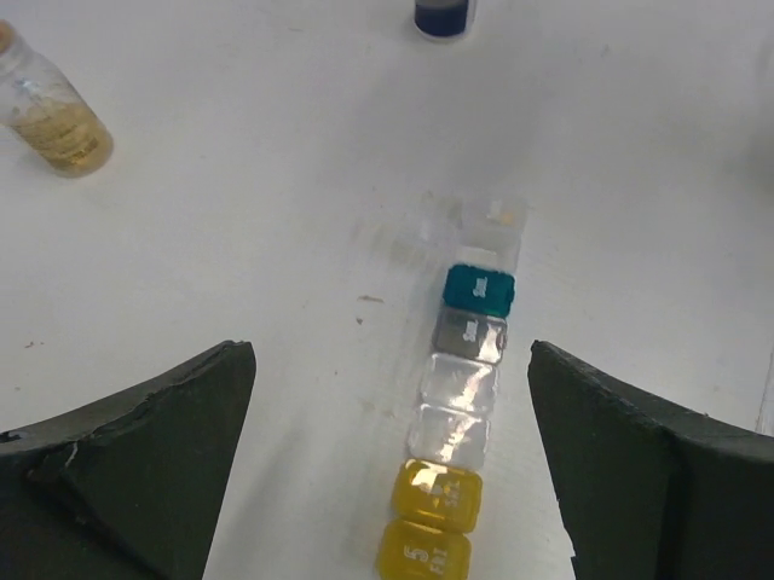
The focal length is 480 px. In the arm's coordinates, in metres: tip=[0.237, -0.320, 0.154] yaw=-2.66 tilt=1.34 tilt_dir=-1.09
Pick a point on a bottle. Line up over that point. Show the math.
Bottle: at (41, 108)
Where the gripper would land: (395, 432)
Offset right in the picture ≈ -0.226 m
Offset up in the picture ≈ 0.189 m
Picture right, in the arm's axes = (cos(yaw), sin(yaw)) = (cos(-2.66), sin(-2.66)) = (-0.886, -0.463)
Picture up, in the arm's axes = (-sin(yaw), cos(yaw)) = (0.463, -0.886)
Move = offset right · picture right + offset up · picture up = -0.226 · (-0.886, -0.463) + 0.189 · (0.463, -0.886) = (0.288, -0.063) m
Goal = tip + move = (0.237, -0.320) + (0.288, -0.063) = (0.525, -0.383) m
Distance to move = √(0.288² + (-0.063)²) = 0.295 m
Lined up to begin with (within 0.02 m)? 0.295 ≥ 0.02, so no
